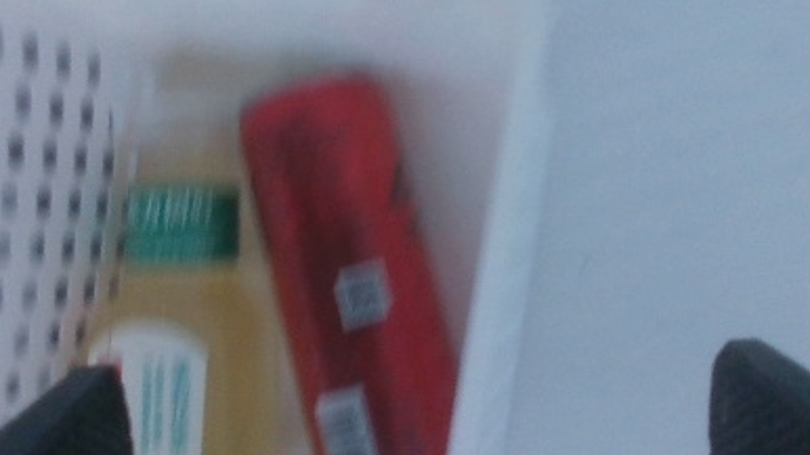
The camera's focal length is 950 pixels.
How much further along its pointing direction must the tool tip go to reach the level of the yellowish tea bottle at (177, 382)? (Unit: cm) 17.9 centimeters.
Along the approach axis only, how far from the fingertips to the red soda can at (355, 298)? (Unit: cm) 19.0 centimeters.
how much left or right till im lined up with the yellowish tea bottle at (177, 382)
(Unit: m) Left: 0.080 meters.
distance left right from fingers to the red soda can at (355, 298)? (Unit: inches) Left: 0.8 inches.
